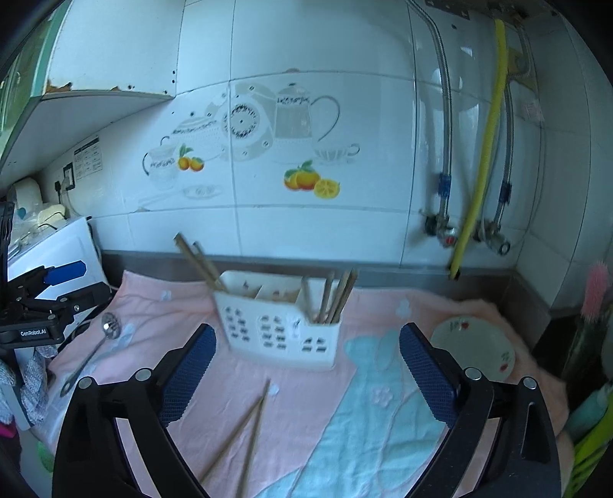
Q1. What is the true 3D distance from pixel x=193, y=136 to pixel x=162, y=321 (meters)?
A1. 0.397 m

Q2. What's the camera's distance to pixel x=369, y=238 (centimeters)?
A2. 43.7 cm

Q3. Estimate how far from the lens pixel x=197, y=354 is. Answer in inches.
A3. 3.4 in

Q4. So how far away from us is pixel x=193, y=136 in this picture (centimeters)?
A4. 37.6 cm

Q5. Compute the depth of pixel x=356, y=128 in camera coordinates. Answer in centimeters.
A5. 34.6 cm

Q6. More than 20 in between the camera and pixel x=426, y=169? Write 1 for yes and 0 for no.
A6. 0

